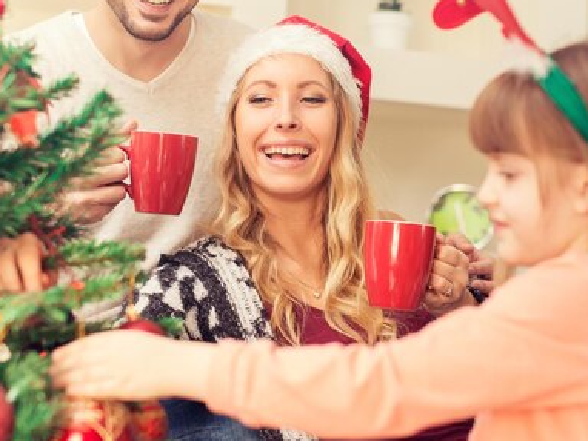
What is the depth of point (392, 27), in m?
2.885
